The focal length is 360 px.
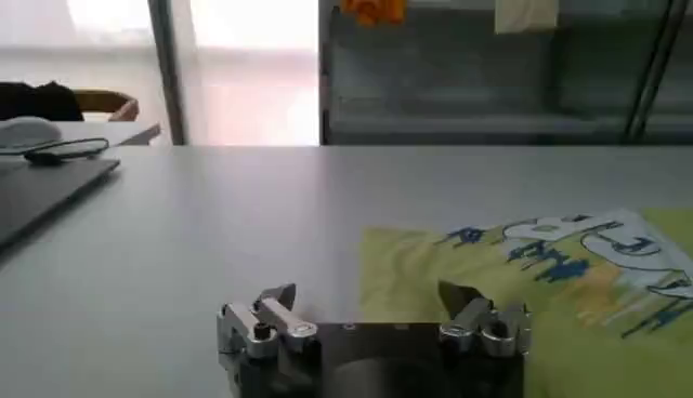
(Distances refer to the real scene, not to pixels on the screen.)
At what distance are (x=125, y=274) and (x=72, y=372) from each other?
8.8 cm

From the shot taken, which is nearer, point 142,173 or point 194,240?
point 194,240

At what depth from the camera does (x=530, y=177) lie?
18.80 inches

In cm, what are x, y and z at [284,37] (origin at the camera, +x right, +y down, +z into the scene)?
(-27.7, -72.6, 155.4)

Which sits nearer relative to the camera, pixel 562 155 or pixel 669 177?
pixel 669 177

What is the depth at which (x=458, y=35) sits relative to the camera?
4.581ft

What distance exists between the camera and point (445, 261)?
27.6cm

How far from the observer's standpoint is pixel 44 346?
198 millimetres

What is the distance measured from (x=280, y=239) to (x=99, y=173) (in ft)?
0.864

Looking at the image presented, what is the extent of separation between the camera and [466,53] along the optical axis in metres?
1.427

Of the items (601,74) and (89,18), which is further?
(89,18)

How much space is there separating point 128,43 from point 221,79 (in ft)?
1.402

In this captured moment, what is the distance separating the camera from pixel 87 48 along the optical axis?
1.578m

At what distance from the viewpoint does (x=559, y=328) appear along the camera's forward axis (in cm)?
21.4

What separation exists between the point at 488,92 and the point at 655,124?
58.2 centimetres

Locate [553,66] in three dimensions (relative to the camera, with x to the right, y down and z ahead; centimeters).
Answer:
(83.7, -55.7, 143.9)

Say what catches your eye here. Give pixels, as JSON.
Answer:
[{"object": "shirt", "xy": [521, 281]}]

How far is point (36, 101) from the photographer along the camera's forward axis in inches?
53.54
